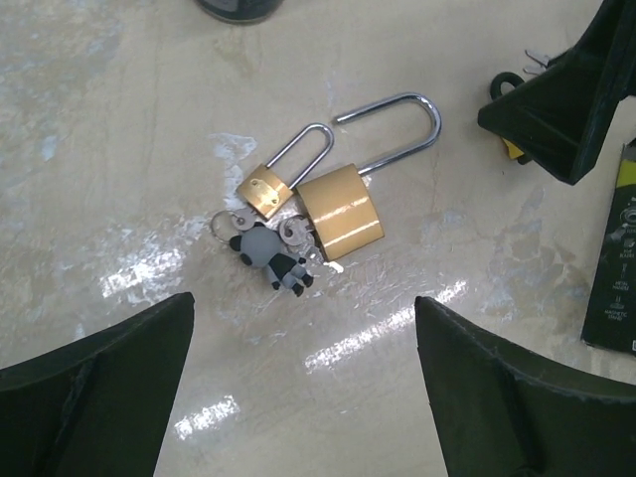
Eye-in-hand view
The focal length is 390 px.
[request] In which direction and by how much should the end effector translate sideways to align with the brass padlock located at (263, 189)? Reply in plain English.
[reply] About 31 mm left, I think.
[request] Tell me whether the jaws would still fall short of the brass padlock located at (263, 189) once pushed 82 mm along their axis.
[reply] yes
